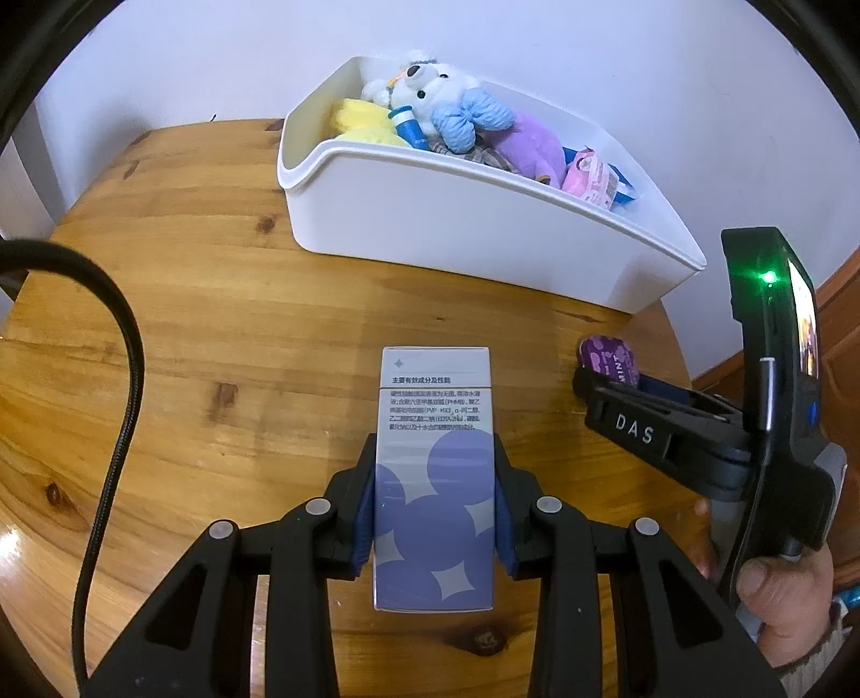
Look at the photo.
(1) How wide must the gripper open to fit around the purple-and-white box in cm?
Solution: 3.7
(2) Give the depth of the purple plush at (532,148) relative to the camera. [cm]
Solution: 23.7
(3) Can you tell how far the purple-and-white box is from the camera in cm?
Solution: 9.0
